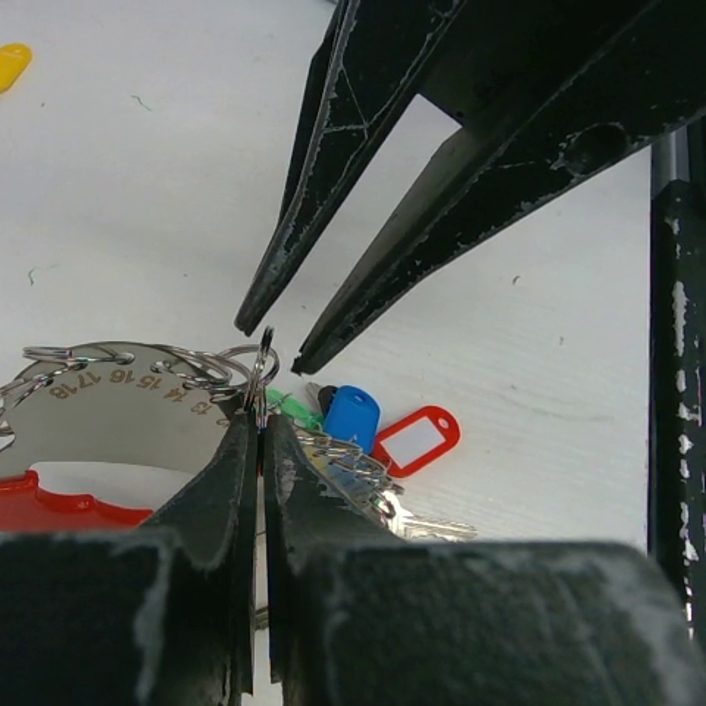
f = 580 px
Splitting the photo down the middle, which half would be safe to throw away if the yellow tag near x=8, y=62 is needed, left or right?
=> Right.
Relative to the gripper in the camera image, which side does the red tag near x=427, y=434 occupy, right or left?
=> Right.
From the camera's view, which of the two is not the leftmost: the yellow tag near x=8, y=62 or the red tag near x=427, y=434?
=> The red tag.
